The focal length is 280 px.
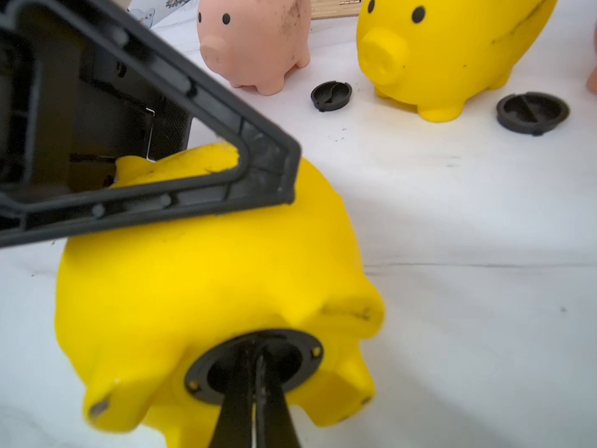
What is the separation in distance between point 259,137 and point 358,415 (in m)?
0.121

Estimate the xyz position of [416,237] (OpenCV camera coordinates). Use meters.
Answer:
(0.065, 0.007, 0.174)

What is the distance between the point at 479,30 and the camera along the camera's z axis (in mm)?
162

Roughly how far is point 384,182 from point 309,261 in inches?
5.47

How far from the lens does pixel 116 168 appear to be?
0.319ft

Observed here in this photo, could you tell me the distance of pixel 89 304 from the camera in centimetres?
6.8

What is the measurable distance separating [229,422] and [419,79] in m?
0.199

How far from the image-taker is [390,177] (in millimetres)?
202

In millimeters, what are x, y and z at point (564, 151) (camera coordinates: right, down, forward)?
(155, -41, 195)

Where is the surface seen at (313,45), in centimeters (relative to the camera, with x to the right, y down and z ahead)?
(1.5, -19.9, 33.4)

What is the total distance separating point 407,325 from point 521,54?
0.580 ft

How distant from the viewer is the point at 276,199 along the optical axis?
2.63 inches

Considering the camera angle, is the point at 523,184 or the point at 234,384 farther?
the point at 523,184

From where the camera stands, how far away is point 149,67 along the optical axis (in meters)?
0.055

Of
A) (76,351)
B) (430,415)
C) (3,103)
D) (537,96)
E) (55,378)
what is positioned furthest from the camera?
(537,96)

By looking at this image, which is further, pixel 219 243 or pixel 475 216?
pixel 475 216

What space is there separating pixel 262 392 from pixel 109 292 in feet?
0.155

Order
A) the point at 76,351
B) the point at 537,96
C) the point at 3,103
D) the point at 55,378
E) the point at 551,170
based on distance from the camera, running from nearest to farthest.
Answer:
the point at 3,103 < the point at 76,351 < the point at 55,378 < the point at 551,170 < the point at 537,96

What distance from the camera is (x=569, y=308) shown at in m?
0.146

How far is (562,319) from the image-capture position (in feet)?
0.473

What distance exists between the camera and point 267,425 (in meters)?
0.066

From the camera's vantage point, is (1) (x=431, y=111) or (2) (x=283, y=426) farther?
(1) (x=431, y=111)

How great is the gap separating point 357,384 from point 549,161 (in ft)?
0.581
